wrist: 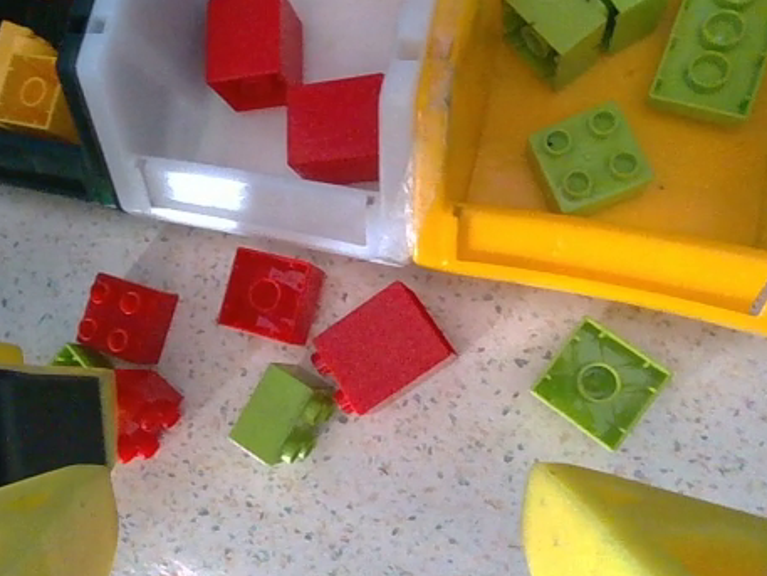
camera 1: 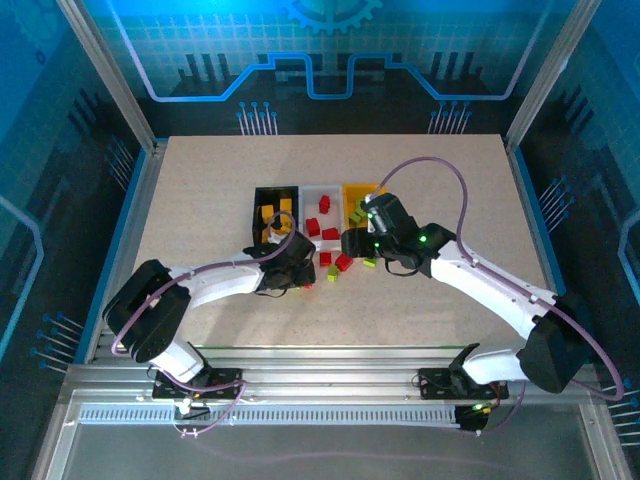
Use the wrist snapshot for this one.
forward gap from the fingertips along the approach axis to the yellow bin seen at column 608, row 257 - 11.2 cm
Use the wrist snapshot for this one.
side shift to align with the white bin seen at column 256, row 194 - Left by 2.1 cm
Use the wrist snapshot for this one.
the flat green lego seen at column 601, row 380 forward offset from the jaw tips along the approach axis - 10.6 cm
